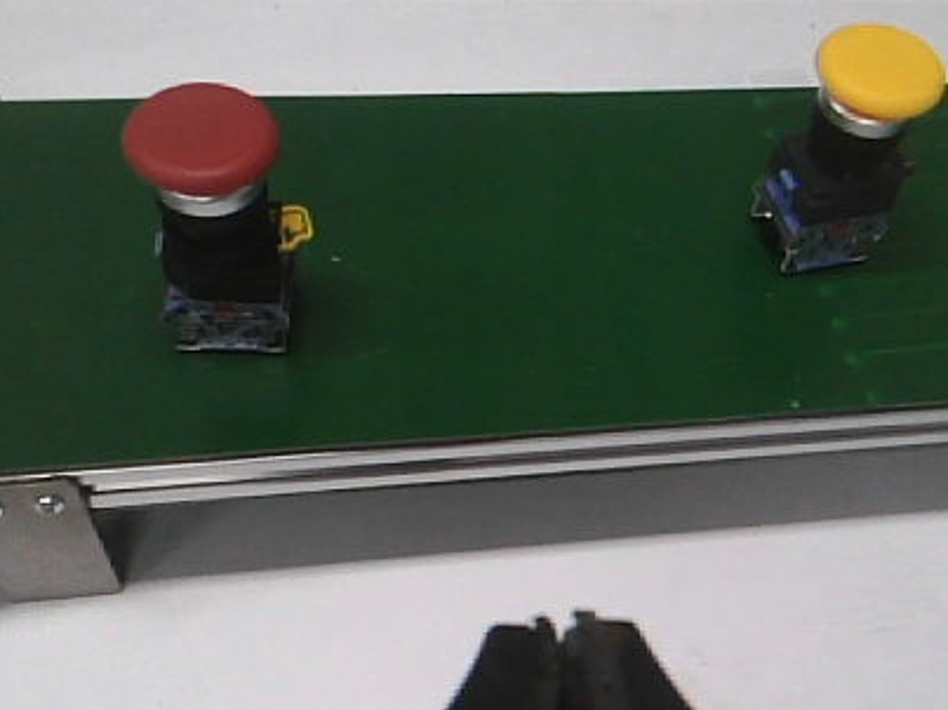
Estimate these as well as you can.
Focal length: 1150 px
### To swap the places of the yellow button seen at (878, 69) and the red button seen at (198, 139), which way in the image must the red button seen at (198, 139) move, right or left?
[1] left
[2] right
2

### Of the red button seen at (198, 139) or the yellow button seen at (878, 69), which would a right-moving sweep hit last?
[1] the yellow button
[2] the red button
1

